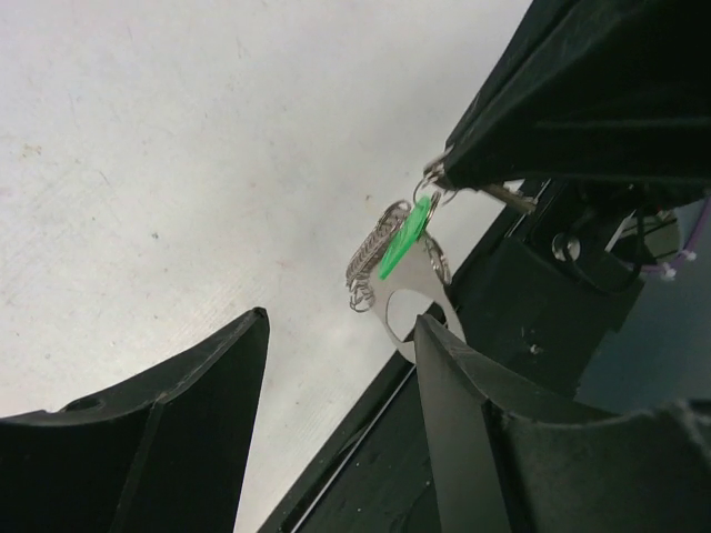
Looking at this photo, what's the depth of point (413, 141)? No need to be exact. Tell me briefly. Relative to the camera, point (413, 141) sits at a depth of 43 cm.
